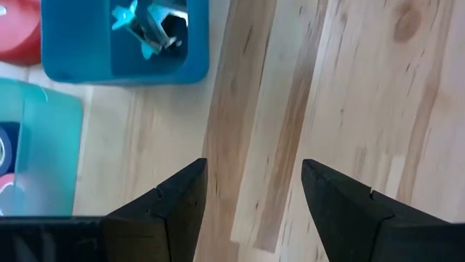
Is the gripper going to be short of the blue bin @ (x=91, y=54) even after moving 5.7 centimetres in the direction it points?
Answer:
Yep
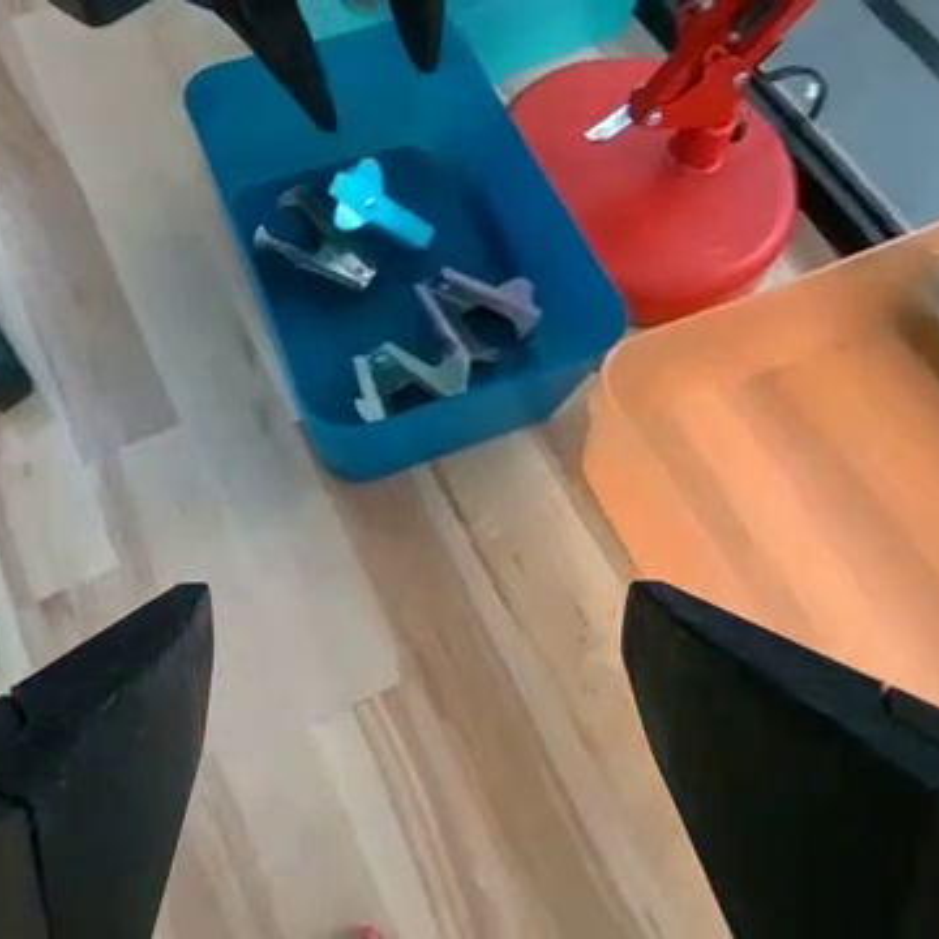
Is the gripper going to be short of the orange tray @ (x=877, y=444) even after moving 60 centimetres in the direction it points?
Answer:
Nope
